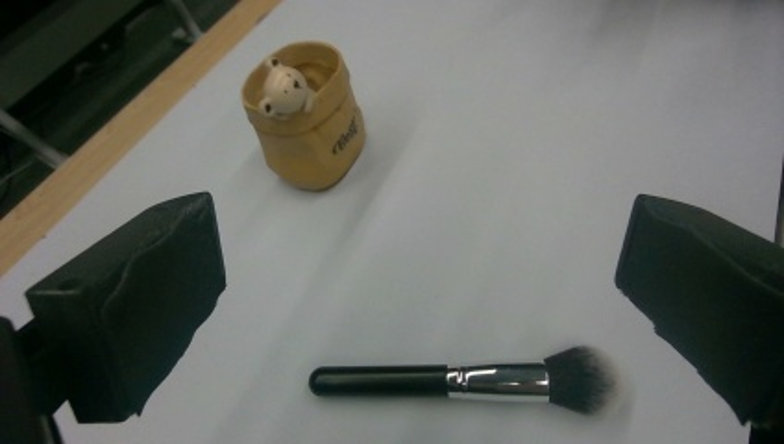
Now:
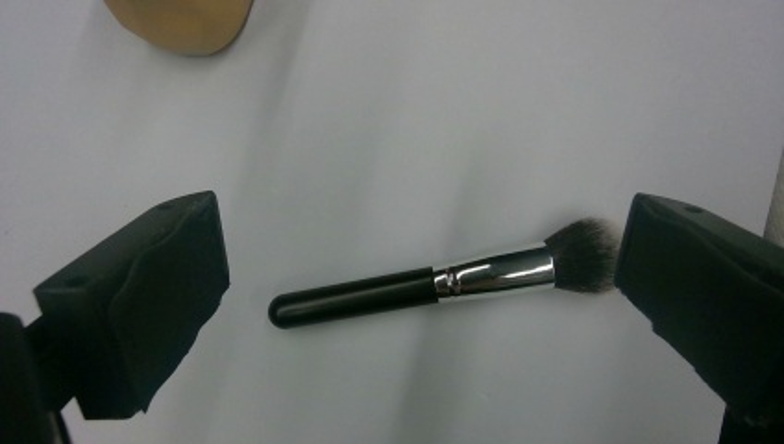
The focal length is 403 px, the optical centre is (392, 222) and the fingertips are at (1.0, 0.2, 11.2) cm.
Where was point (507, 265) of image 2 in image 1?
[509, 374]
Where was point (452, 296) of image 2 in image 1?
[460, 392]
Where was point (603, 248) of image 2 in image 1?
[591, 368]
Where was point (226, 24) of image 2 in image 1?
[333, 173]
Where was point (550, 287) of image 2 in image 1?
[545, 400]
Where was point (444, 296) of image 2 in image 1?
[453, 390]
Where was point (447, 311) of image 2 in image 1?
[456, 407]
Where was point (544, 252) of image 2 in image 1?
[542, 368]
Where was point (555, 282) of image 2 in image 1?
[550, 396]
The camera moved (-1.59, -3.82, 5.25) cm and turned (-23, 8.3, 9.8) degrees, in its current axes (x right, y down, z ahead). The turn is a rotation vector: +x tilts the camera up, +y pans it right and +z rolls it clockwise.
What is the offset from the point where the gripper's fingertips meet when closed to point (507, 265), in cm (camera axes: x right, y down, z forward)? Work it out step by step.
Match in image 1: (509, 374)
Lens distortion: small
Corrected for the turn = (509, 374) rotated by (23, -8.3, -9.8) degrees = (451, 189)
Disparity in y = 189 - 265 = -76 px
Pixels from centre = 189 - 222 = -33 px
Depth = (focal length · move down - pixels from centre · move ahead) / disparity = (403 · (-3.82) - (-33) · 5.25) / (-76) = (-1539.46 - (-173.25)) / (-76) = -1366.21 / (-76) = 18.0 cm
Right of the camera = (x - centre x) · depth / focal length = (507 - 392) · 18.0 / 403 = 5.1 cm
Down from the camera = (y - centre y) · depth / focal length = (265 - 222) · 18.0 / 403 = 1.9 cm
Offset = (right, down, depth) - fingertips = (5.1, 1.9, 18.0) - (1.0, 0.2, 11.2) = (4.1, 1.7, 6.8) cm
Between the fingers? no
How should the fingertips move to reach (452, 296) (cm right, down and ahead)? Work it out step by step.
Match in image 1: (460, 392)
Lens distortion: small
Corrected for the turn = (460, 392) rotated by (23, -8.3, -9.8) degrees = (410, 213)
Disparity in y = 213 - 296 = -83 px
Pixels from centre = 213 - 222 = -9 px
Depth = (focal length · move down - pixels from centre · move ahead) / disparity = (403 · (-3.82) - (-9) · 5.25) / (-83) = (-1539.46 - (-47.25)) / (-83) = -1492.21 / (-83) = 18.0 cm
Right of the camera = (x - centre x) · depth / focal length = (452 - 392) · 18.0 / 403 = 2.7 cm
Down from the camera = (y - centre y) · depth / focal length = (296 - 222) · 18.0 / 403 = 3.3 cm
Offset = (right, down, depth) - fingertips = (2.7, 3.3, 18.0) - (1.0, 0.2, 11.2) = (1.7, 3.1, 6.8) cm
Between the fingers? no
